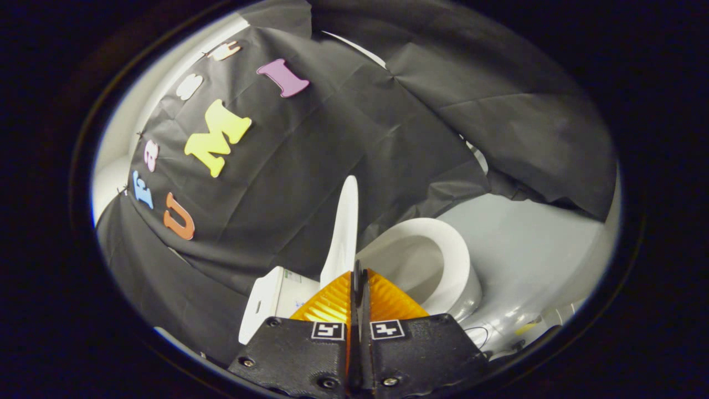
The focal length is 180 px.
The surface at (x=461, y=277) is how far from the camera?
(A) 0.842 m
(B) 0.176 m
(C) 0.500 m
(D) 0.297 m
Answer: D
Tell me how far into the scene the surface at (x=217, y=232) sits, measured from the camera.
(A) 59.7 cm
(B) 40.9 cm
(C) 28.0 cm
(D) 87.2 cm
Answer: D
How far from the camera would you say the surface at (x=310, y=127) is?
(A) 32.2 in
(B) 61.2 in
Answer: A
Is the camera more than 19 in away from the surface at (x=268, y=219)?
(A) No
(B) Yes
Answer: B
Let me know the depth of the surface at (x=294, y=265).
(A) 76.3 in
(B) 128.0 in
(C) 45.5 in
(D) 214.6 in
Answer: C
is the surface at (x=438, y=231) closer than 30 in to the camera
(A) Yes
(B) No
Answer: A
